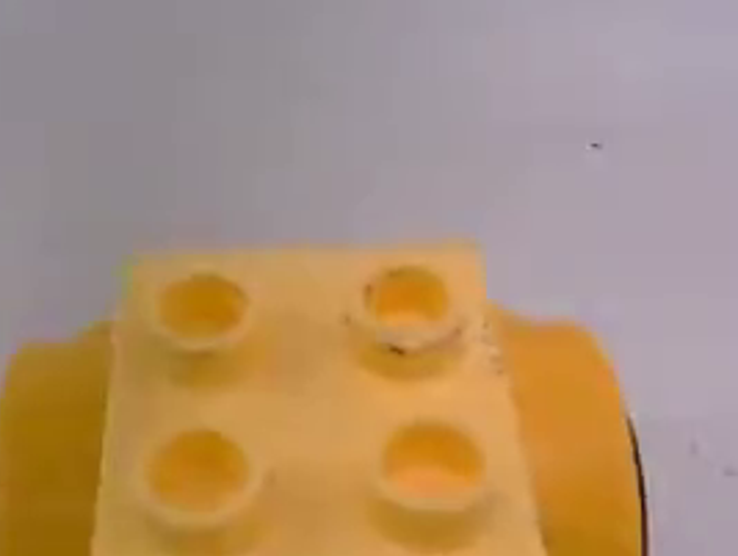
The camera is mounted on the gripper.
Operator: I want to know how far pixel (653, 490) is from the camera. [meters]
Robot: 0.128
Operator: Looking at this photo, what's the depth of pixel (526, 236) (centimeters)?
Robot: 16.2
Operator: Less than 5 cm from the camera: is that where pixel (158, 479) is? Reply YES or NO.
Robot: NO
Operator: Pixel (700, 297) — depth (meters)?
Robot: 0.154
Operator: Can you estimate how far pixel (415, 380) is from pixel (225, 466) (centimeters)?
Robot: 1.6
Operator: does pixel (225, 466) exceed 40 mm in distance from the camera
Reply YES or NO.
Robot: YES
